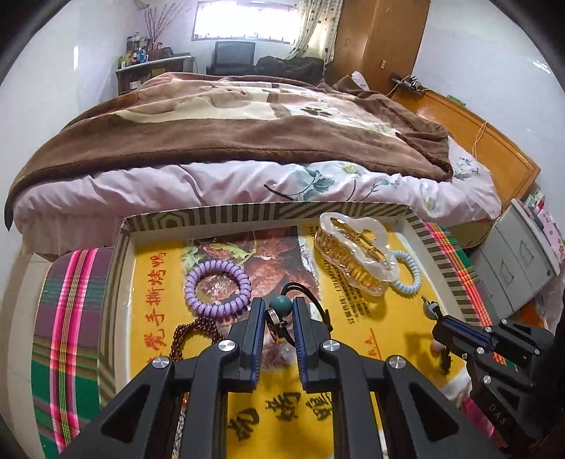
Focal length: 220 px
**Is the separation between the spot at pixel 296,250 and the camera under 40 cm? (yes/no)**
yes

**Less than 16 cm between the lens and the spot at pixel 245,383? (yes/no)**
yes

**between the spot at pixel 358,362 and the spot at pixel 236,138 which is further from camera
Tell me briefly.**
the spot at pixel 236,138

**Compute the norm of the vector from the spot at pixel 415,208 to the spot at pixel 245,383. (Unit: centimeters) A rough figure will do. Tell me briefly.**
That's roughly 56 cm.

**In three-dimensional space, how far apart are the spot at pixel 347,236 and the spot at pixel 358,362? (Unit: centimeters) A rough figure will do. Tell me briefly.**
14 cm

